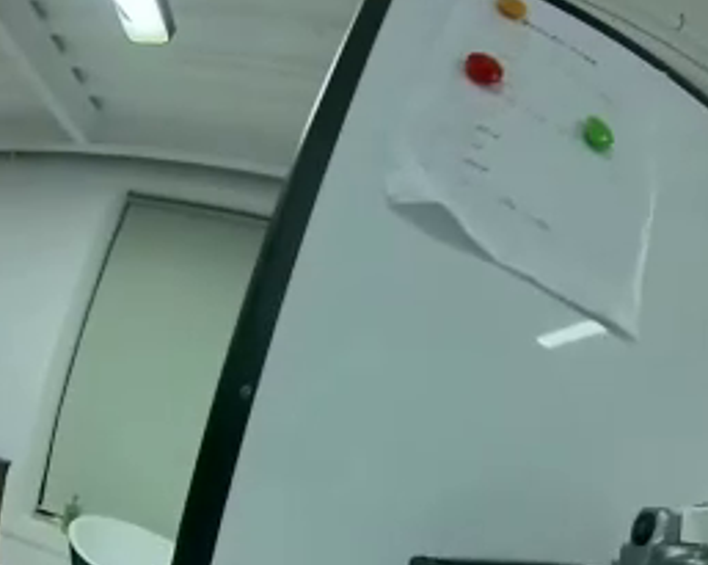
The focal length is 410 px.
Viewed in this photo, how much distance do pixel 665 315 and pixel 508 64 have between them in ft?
0.777

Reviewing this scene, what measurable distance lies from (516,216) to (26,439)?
2785 mm

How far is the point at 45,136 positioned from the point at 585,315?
11.500 feet

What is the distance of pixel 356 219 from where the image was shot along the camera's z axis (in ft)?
0.857

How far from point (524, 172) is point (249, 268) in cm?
234.7

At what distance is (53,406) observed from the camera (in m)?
2.066

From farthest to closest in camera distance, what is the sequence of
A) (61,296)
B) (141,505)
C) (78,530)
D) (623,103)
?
(61,296) → (141,505) → (78,530) → (623,103)

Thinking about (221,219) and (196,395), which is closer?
(196,395)

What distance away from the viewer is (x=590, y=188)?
314 mm

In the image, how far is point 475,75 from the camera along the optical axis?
0.329m

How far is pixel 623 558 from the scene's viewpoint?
0.157 meters

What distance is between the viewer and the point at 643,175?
0.338 meters

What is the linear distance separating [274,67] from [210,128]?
2.266ft

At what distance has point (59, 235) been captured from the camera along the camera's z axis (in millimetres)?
2506

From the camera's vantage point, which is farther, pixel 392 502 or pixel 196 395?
pixel 196 395

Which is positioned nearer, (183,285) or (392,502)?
(392,502)

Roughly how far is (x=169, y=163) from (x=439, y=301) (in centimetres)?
292.8

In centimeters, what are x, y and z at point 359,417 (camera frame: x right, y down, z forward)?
(0.3, 7.2, 21.7)

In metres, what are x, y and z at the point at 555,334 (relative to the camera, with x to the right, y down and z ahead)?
(0.131, 0.028, 0.259)

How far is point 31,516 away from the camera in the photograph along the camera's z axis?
5.809 feet

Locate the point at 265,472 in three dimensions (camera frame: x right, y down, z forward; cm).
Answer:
(-4.7, 9.6, 19.7)

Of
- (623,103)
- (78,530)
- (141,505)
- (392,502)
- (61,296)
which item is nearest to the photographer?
(392,502)

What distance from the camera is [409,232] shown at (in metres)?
0.264
